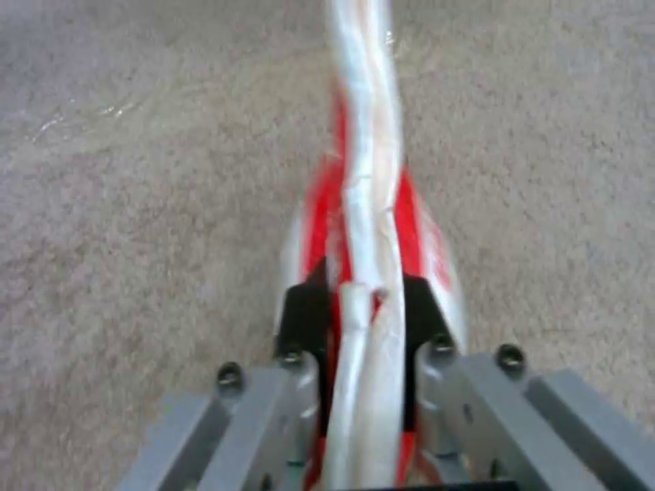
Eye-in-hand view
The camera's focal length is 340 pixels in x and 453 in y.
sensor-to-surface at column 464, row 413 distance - 0.079 metres
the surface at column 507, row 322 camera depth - 0.165 metres
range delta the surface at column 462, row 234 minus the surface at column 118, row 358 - 0.032 metres
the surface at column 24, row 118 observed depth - 0.214 metres
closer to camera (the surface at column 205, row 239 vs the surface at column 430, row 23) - The surface at column 205, row 239
